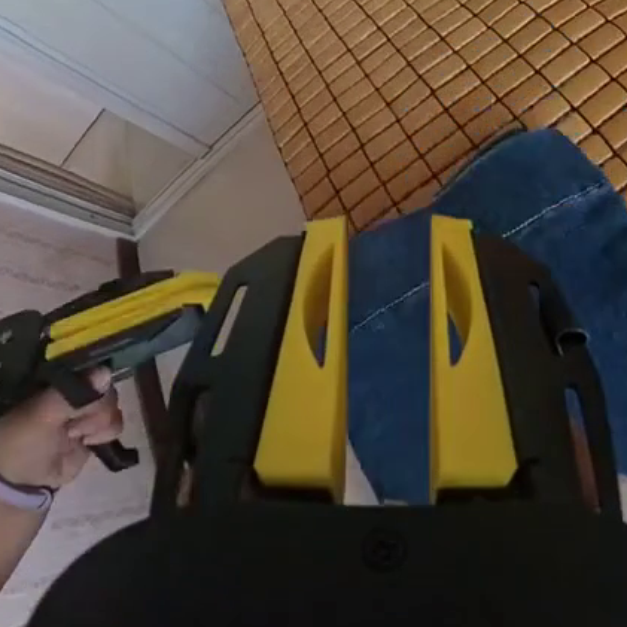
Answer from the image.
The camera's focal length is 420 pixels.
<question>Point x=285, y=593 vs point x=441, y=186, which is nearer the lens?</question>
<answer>Point x=285, y=593 is nearer the lens.</answer>
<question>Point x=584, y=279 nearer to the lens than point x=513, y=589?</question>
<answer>no</answer>
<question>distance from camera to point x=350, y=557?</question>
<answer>5.1 cm.</answer>
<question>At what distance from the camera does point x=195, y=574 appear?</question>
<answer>Its depth is about 5.2 cm.</answer>
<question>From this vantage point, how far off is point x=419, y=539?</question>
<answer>I'd say 5.1 cm.</answer>
